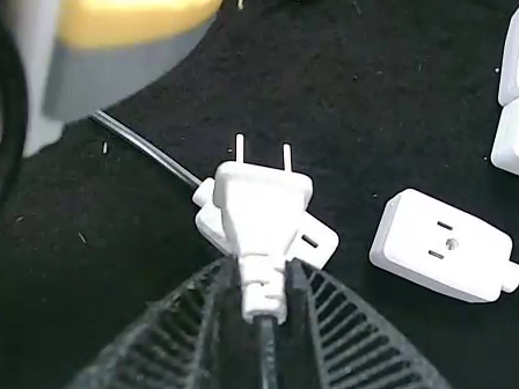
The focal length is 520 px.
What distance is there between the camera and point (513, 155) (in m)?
0.206

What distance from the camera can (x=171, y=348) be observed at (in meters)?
0.097

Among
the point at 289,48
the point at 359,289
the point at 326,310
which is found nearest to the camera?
the point at 326,310

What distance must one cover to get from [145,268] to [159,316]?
10.4cm

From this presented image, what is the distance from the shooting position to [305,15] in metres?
0.237

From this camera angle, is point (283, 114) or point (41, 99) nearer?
point (41, 99)

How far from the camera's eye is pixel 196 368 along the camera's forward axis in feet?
0.306

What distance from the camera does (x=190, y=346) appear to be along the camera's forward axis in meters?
0.098

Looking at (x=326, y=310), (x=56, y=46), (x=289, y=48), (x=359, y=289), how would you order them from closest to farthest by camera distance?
(x=56, y=46) < (x=326, y=310) < (x=359, y=289) < (x=289, y=48)

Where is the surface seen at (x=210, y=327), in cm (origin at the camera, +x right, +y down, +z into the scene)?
(-1.0, 2.7, 10.6)

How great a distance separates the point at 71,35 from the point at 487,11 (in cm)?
21.6

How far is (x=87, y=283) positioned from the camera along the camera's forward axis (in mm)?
204

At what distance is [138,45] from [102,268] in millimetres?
128

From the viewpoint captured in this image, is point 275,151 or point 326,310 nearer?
point 326,310

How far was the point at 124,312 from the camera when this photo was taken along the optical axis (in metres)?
0.201

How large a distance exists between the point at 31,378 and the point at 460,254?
0.163m

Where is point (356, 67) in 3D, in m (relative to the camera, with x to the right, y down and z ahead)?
(0.043, -0.056, 0.232)

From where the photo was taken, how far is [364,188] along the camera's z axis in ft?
0.713

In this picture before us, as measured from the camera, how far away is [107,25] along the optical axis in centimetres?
8.8

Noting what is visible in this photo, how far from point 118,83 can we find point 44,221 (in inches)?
5.03

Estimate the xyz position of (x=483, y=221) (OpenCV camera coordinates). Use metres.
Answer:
(0.087, 0.011, 0.199)

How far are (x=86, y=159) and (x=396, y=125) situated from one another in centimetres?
13.0
